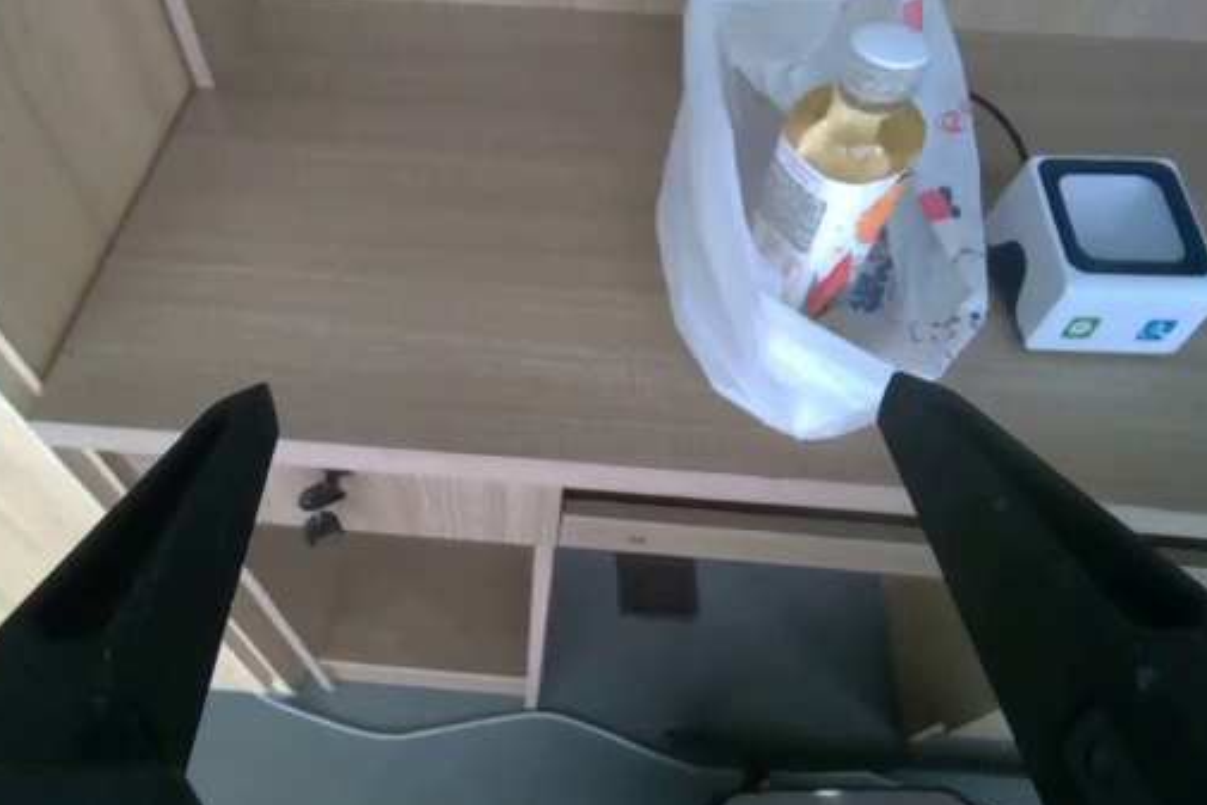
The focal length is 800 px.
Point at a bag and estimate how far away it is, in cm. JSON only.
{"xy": [801, 373], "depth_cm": 39.7}
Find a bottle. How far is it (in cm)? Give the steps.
Position in the image: (854, 127)
Edges: (783, 134), (901, 192)
Size in the image = √((901 − 783)² + (192 − 134)²) = 131 px
True size ≈ 6.8 cm
Depth = focal length × true size / size in the image = 800 × 6.8 / 131 = 41.5 cm
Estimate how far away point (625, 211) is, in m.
0.570
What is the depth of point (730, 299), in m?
0.412
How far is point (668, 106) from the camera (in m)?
0.638
